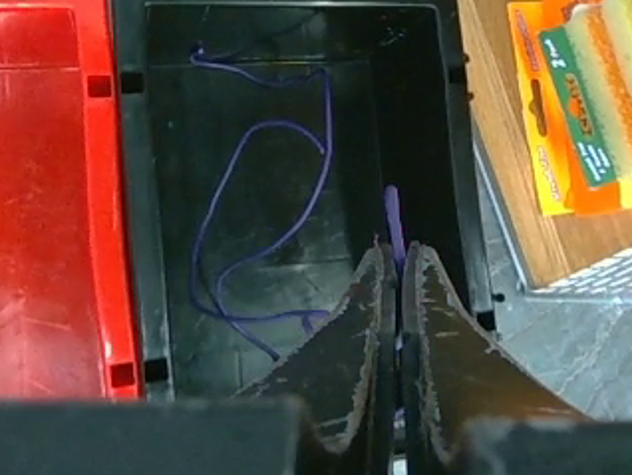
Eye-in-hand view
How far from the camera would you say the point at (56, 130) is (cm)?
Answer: 31.5 cm.
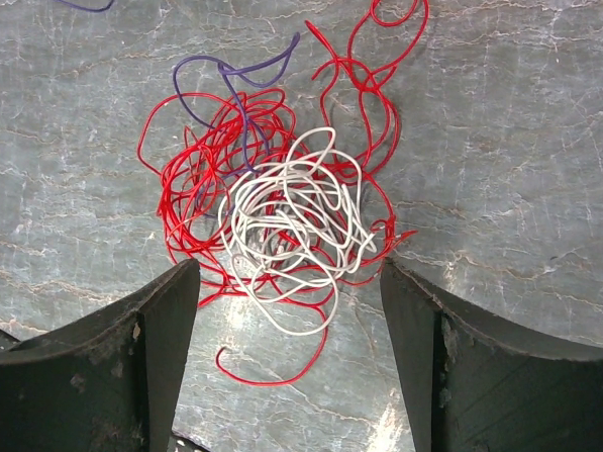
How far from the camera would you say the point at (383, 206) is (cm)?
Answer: 24.4 cm.
